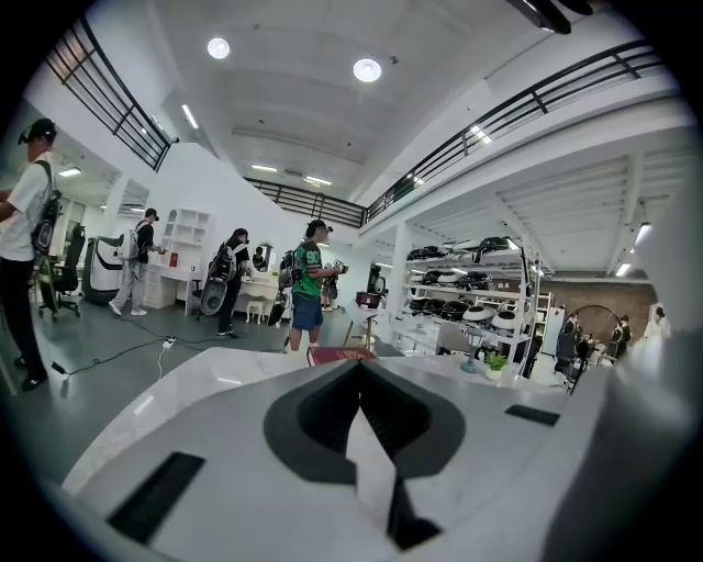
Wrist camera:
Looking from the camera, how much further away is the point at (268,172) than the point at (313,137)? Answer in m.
By about 1.73 m.

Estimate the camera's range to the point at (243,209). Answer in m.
Its depth is about 2.80 m.

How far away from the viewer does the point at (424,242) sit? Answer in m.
Approximately 4.07 m.

